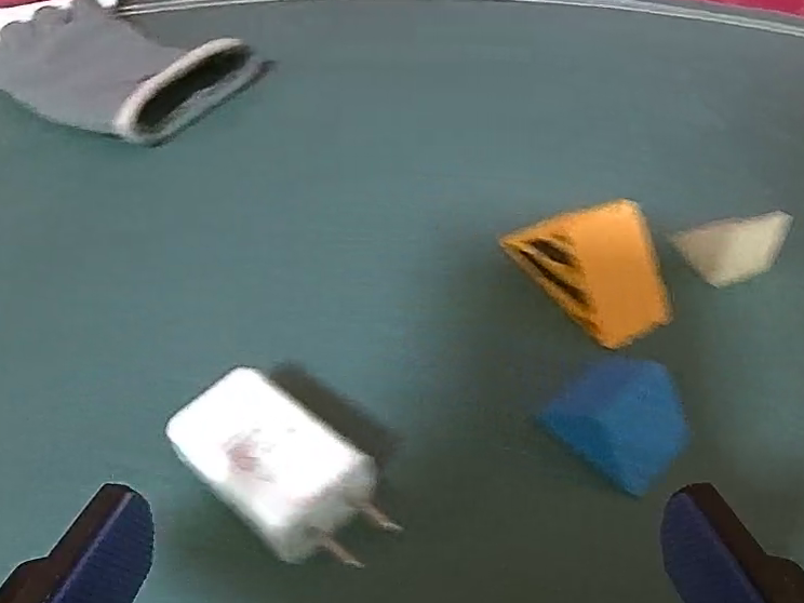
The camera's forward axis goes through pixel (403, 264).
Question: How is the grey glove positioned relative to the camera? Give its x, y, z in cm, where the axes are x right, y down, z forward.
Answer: [-14.3, -11.2, 29.8]

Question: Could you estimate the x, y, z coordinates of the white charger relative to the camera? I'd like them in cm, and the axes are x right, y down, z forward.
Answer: [-3.2, 3.7, 15.1]

